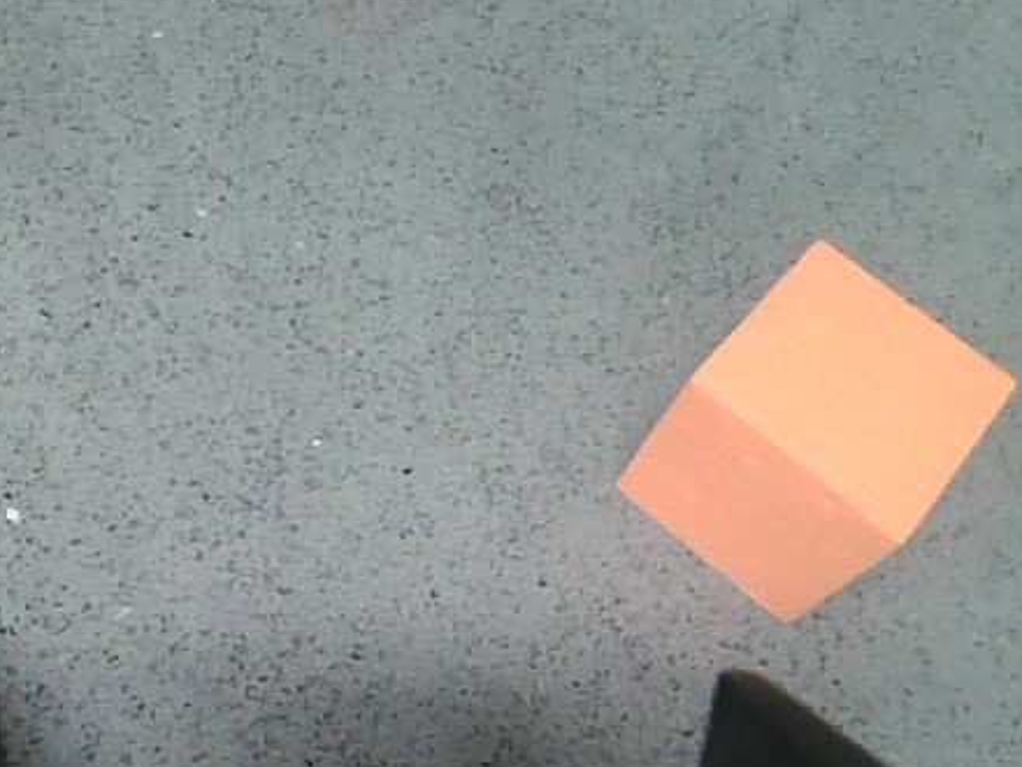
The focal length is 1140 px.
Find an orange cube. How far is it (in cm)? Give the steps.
Location: (821, 431)
Endpoints: (718, 566), (912, 308)
Apparent size = √((912 - 718)² + (566 - 308)²) = 323 px
True size ≈ 8.2 cm
Depth = focal length × true size / apparent size = 1140 × 8.2 / 323 = 28.9 cm
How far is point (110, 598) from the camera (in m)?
0.30
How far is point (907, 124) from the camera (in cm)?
40.1
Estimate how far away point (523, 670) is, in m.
0.30
